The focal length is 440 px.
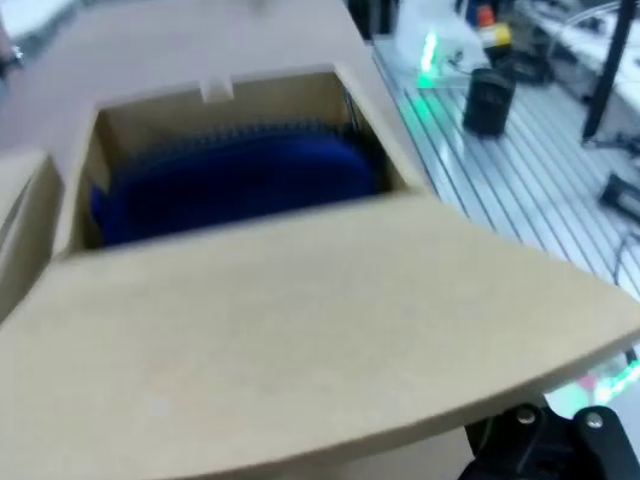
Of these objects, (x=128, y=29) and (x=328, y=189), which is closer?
(x=328, y=189)

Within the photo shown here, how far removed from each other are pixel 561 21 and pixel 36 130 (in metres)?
1.12

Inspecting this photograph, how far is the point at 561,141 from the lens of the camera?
70.0cm

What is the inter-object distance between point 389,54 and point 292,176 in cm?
70.3

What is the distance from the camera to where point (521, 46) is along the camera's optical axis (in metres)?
0.89

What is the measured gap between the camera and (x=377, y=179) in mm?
314

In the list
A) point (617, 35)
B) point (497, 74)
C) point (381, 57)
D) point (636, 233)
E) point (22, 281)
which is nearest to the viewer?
point (22, 281)

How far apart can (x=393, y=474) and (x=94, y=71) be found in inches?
25.91

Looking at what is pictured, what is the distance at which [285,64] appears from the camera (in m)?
0.57

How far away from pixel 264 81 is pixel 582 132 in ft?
1.51

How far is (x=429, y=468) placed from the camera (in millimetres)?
235

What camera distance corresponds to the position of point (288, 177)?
11.06 inches

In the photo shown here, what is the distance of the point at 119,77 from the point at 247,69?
0.628ft

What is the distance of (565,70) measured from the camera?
813 millimetres

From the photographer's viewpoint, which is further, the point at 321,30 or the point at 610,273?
the point at 321,30

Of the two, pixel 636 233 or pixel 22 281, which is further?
pixel 636 233

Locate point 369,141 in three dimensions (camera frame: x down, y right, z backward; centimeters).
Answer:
(-7.5, 3.8, -32.6)

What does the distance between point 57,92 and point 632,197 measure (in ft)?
2.93

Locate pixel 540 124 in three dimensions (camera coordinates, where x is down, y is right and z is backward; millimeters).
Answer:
(-215, 415, -732)

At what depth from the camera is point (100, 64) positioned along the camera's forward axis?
0.59 meters

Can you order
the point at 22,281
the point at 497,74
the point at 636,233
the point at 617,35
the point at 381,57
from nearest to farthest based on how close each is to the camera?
1. the point at 22,281
2. the point at 617,35
3. the point at 636,233
4. the point at 497,74
5. the point at 381,57

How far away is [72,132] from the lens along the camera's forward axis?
471mm

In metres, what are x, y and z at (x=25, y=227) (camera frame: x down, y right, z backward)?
(-0.008, -0.211, -0.265)
